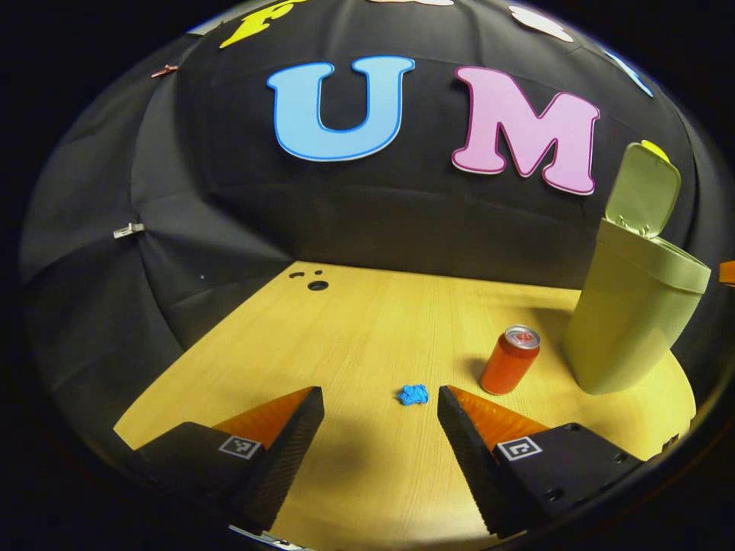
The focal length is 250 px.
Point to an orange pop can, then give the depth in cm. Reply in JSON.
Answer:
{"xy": [510, 361], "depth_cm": 25.3}

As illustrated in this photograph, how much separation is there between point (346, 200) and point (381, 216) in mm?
91

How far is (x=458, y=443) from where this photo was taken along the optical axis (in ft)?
0.294

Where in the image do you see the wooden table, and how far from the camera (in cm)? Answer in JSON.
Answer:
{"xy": [379, 322], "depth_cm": 46.5}

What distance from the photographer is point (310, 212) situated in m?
0.565

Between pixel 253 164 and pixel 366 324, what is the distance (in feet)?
1.671

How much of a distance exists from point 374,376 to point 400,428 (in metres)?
0.104

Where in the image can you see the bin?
[635, 310]

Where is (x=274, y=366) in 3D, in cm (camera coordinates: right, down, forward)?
(-15.4, 16.8, 35.6)

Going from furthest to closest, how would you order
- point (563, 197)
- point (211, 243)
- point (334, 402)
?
1. point (211, 243)
2. point (563, 197)
3. point (334, 402)

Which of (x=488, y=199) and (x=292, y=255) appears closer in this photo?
(x=488, y=199)

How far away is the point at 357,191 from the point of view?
1.688 ft

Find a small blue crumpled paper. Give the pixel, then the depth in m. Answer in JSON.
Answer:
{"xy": [413, 394], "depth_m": 0.293}

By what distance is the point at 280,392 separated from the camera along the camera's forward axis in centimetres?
30.9

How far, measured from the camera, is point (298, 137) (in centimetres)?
45.5

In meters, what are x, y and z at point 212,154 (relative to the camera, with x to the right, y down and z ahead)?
(-0.431, -0.379, 0.497)

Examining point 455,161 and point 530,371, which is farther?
point 455,161

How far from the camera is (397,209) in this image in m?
0.522

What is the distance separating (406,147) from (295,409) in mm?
519

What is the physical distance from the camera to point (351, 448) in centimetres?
22.9

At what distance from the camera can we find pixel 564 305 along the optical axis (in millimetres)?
477
